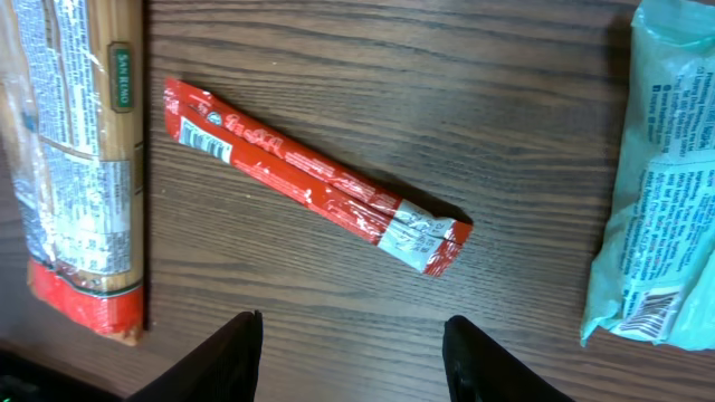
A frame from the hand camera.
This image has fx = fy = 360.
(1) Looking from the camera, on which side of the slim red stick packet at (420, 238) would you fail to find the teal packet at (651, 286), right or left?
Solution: left
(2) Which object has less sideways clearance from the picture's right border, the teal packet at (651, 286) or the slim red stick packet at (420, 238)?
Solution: the teal packet
